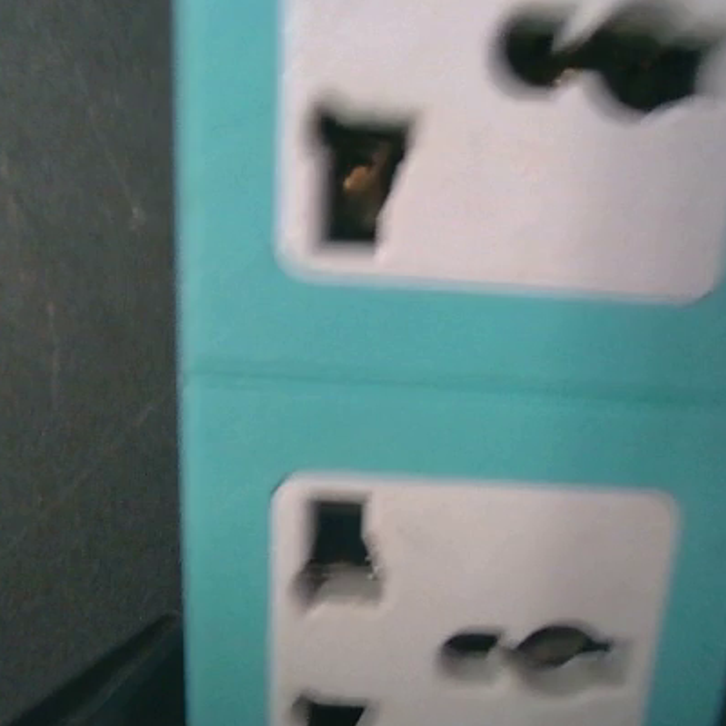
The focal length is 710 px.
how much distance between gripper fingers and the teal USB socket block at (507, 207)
6.4 cm
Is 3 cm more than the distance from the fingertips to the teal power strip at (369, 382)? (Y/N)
N
